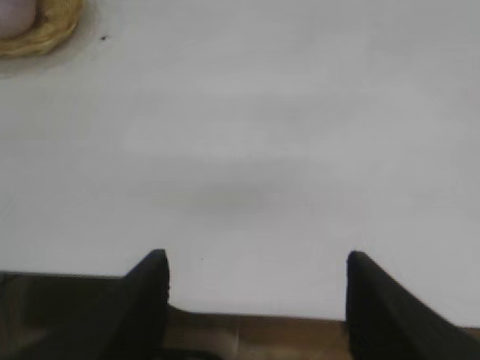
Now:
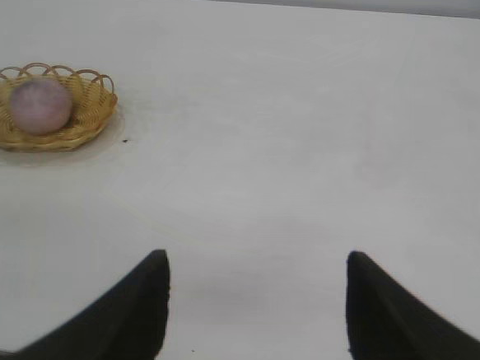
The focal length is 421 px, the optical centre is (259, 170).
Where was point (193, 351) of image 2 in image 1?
[200, 257]
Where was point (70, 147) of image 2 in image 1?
[43, 51]
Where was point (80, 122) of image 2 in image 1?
[49, 19]
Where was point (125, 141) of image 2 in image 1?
[103, 38]
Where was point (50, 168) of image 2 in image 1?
[26, 76]
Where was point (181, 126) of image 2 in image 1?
[163, 15]
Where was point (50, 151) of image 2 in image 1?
[23, 56]
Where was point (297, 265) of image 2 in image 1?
[301, 165]
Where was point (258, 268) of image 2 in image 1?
[260, 171]
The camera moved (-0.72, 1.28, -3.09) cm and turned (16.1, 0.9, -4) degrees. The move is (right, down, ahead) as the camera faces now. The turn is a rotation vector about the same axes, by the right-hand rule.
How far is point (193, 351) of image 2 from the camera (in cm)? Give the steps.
Match in image 1: (200, 257)
Lens distortion: small
Corrected for the turn = (200, 257) rotated by (-16.1, -0.9, 4) degrees = (176, 387)
Disparity in y = 387 - 351 = 36 px
Pixels from centre = 387 - 170 = 217 px
Depth = (focal length * move down - pixels from centre * move ahead) / disparity = (421 * 1.28 - 217 * (-3.09)) / 36 = (538.88 - (-670.53)) / 36 = 1209.41 / 36 = 33.6 cm
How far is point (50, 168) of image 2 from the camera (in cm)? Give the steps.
Match in image 1: (26, 76)
Lens distortion: small
Corrected for the turn = (26, 76) rotated by (-16.1, -0.9, 4) degrees = (27, 180)
Disparity in x = 27 - 50 = -23 px
Pixels from centre = 27 - 259 = -232 px
Depth = (focal length * move right - pixels from centre * move ahead) / disparity = (421 * (-0.72) - (-232) * (-3.09)) / (-23) = (-303.12 - 716.88) / (-23) = -1020 / (-23) = 44.3 cm
